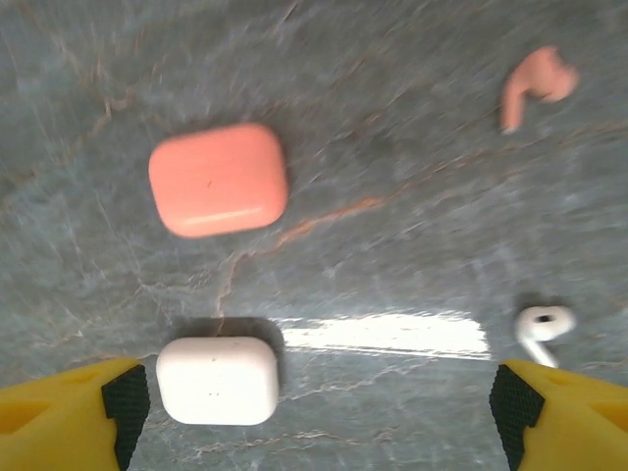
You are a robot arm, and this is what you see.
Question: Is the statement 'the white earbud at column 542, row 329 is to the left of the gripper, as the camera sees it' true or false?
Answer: False.

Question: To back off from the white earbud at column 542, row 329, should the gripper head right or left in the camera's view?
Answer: Left.

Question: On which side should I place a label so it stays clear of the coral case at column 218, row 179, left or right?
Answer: Right.

